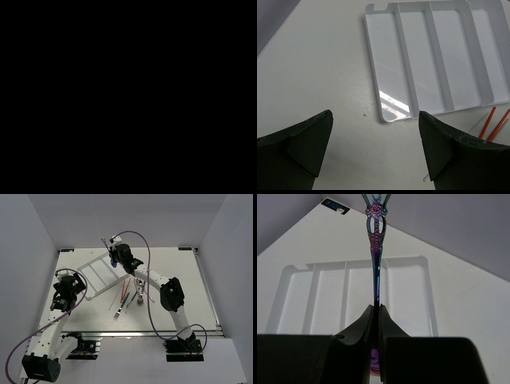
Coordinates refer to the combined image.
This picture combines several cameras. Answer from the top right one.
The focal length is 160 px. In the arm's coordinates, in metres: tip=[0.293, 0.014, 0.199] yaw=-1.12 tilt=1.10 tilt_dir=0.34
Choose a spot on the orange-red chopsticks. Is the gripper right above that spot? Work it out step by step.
Orange-red chopsticks: at (487, 122)
Going straight down, the gripper lands at: (360, 121)
Offset right in the picture: about 0.312 m
Offset up in the picture: about 0.000 m
Picture right, in the arm's axes = (cos(yaw), sin(yaw)) = (cos(-1.12), sin(-1.12)) = (0.436, -0.900)
Picture up, in the arm's axes = (-sin(yaw), cos(yaw)) = (0.900, 0.436)
Move = offset right * picture right + offset up * picture up = 0.312 * (0.436, -0.900) + 0.000 * (0.900, 0.436) = (0.136, -0.281) m
Goal = tip + move = (0.293, 0.014) + (0.136, -0.281) = (0.429, -0.267) m
Length of the move = sqrt(0.136^2 + (-0.281)^2) = 0.312 m
Lined up (within 0.02 m)? 0.312 >= 0.02, so no
